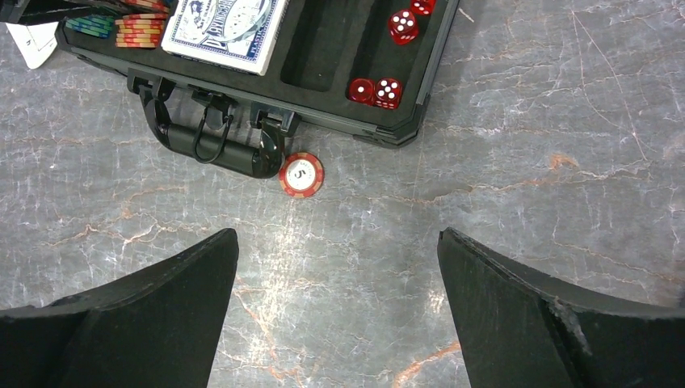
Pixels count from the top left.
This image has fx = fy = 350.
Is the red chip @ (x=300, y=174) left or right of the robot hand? Left.
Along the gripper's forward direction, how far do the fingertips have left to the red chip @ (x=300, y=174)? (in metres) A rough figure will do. 0.12 metres.
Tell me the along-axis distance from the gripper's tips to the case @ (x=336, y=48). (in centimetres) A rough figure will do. 18 centimetres.
